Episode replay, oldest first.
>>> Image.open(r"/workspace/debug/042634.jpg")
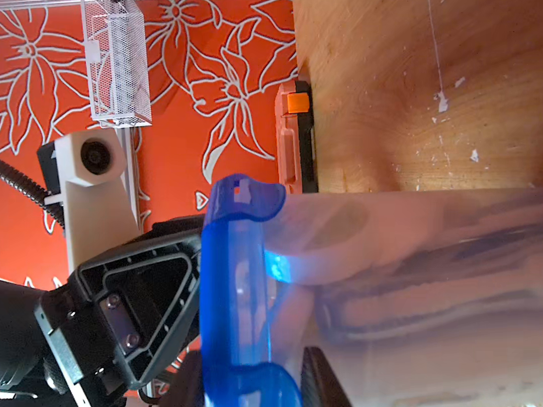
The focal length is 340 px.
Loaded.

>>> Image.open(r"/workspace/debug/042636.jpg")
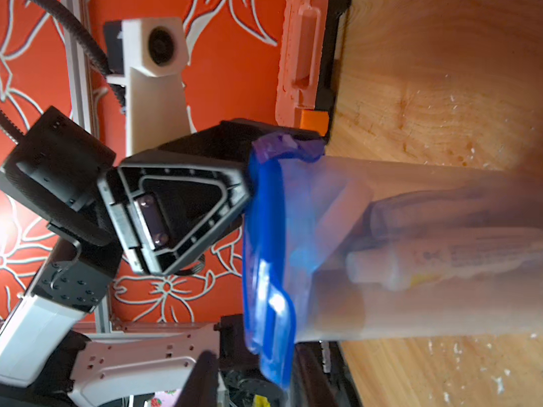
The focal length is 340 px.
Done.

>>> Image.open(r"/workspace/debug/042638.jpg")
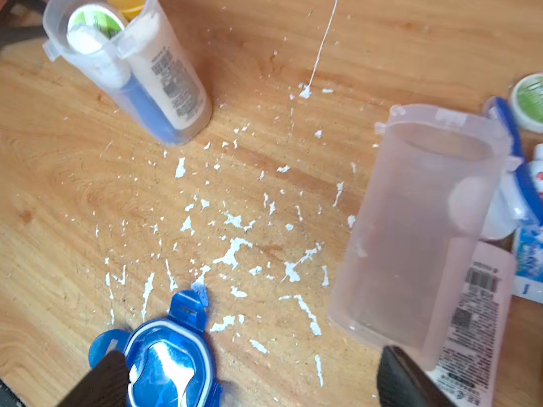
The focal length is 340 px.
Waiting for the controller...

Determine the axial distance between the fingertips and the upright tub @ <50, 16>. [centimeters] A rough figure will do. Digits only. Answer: 19
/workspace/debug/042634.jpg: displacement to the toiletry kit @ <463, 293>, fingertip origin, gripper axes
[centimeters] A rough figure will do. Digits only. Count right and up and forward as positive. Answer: 6, 1, 2
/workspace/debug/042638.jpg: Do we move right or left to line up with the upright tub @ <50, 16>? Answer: left
